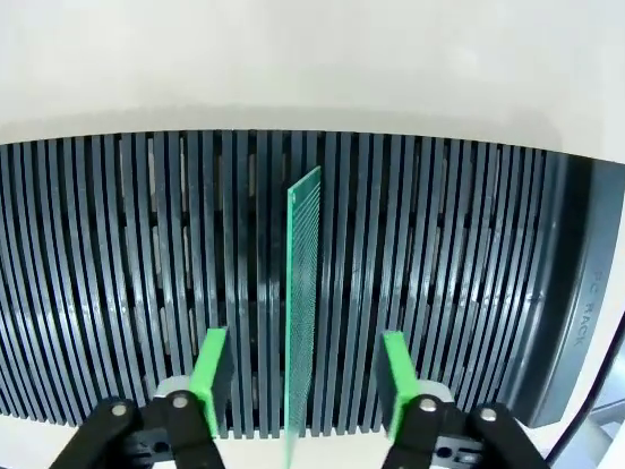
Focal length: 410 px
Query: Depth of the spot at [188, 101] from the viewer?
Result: ~191 mm
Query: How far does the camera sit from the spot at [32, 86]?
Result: ~175 mm
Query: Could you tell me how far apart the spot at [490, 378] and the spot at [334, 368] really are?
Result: ~109 mm
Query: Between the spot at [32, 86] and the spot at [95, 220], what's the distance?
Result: ~88 mm
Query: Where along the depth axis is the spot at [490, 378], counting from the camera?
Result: ~238 mm
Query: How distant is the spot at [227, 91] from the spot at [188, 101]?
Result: ~20 mm
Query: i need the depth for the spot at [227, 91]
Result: ~192 mm
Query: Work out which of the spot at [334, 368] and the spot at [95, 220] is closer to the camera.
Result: The spot at [95, 220]
